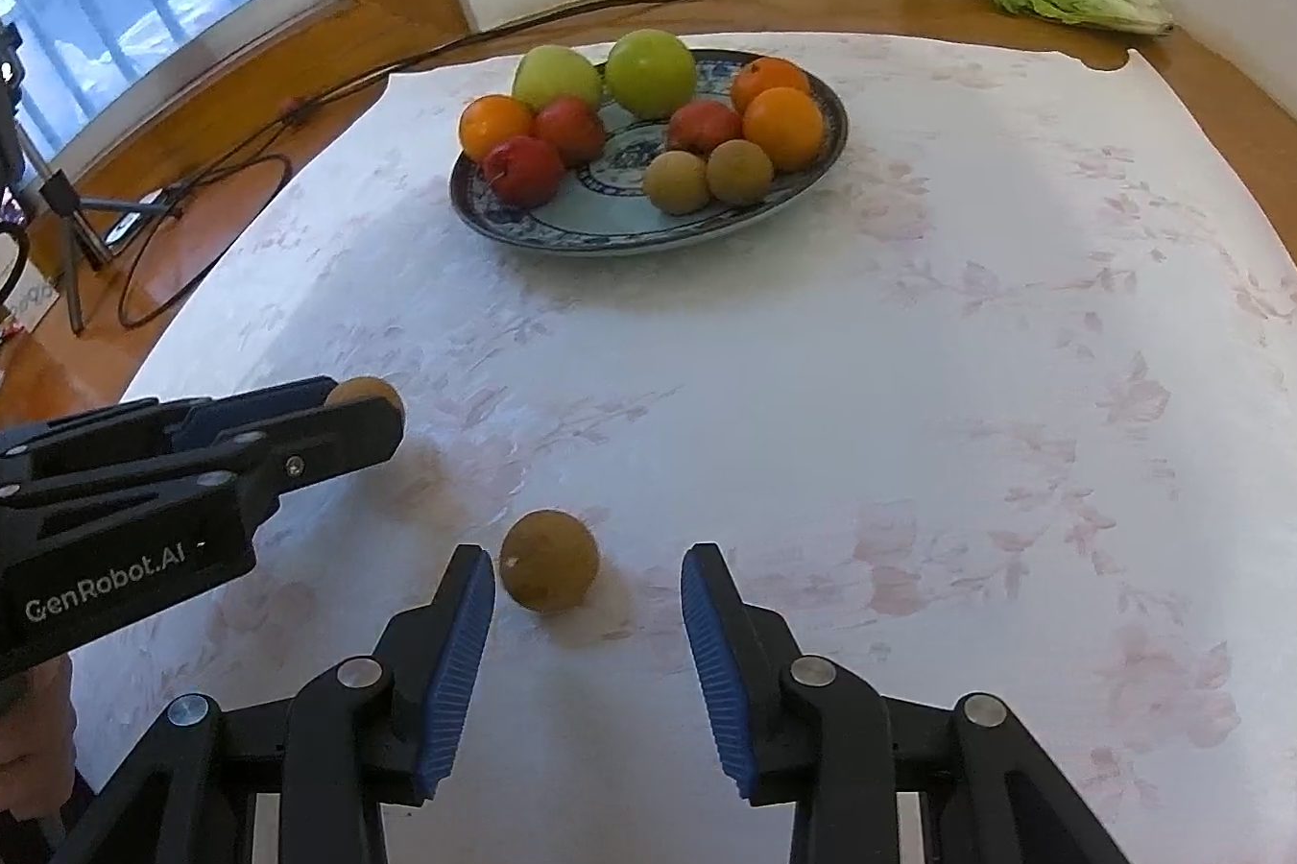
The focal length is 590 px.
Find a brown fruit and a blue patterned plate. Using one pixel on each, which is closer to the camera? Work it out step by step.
Brown fruit: pixel (549, 559), depth ≈ 13.2 cm
Blue patterned plate: pixel (602, 212), depth ≈ 22.8 cm
Depths: 13.2 < 22.8
Answer: brown fruit
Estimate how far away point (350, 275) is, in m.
0.259
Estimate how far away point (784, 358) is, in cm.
17.1
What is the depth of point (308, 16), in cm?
45.3
